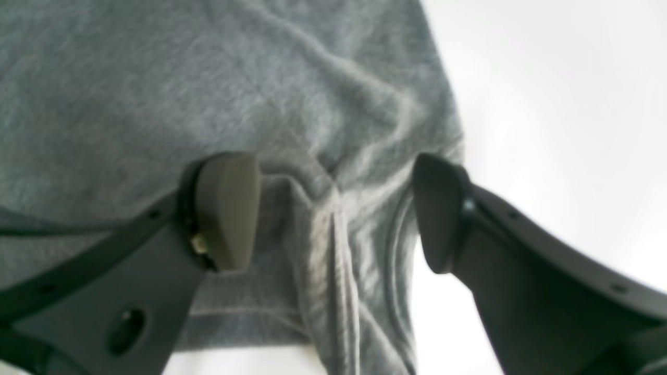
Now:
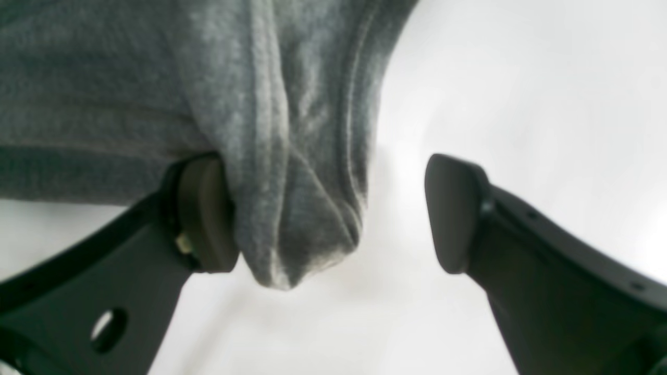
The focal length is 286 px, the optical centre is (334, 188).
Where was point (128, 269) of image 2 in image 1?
on the gripper
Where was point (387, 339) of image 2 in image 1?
out of view
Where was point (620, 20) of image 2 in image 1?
[550, 192]
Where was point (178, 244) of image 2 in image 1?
on the gripper
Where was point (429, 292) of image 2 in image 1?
out of view
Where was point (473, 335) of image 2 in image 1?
out of view
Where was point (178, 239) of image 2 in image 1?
on the gripper
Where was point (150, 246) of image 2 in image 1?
on the gripper
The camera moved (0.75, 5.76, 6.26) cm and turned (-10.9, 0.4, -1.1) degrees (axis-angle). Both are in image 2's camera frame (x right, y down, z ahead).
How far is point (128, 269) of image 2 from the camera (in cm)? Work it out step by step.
In image 1: it moves with the camera, so can't triangulate
Estimated depth ≈ 6.1 cm
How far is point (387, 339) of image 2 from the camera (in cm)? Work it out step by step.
In image 1: out of view, so can't triangulate
Estimated depth ≈ 15.7 cm
